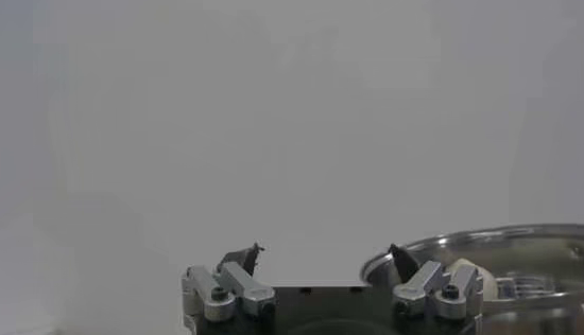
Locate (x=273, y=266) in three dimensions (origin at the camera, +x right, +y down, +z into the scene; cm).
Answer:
(-3.7, 20.1, 70.7)

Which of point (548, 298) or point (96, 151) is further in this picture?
point (96, 151)

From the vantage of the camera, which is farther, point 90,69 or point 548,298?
point 90,69

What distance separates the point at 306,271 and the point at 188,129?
0.371 meters

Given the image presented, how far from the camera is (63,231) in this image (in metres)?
0.701

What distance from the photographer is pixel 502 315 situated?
0.251 meters

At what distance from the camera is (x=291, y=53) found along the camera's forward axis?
28.11 inches

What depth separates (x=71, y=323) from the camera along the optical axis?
2.292ft

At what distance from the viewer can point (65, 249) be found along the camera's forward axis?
70.1 centimetres

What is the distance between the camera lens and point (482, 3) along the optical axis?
0.732 m

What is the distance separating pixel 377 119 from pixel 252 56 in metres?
0.283

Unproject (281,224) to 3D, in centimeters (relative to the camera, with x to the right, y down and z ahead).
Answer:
(-2.0, 11.5, 70.8)

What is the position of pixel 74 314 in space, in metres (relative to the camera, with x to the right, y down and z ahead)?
(-0.431, 0.292, 0.699)

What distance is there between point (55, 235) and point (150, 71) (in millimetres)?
375

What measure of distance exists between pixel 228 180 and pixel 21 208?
1.337 feet

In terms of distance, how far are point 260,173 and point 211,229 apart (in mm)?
149

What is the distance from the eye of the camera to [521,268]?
466 millimetres

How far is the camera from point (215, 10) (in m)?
0.709

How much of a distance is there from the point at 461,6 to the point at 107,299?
0.943 metres

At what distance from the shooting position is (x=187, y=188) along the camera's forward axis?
2.316 ft

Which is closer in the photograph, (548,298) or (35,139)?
(548,298)
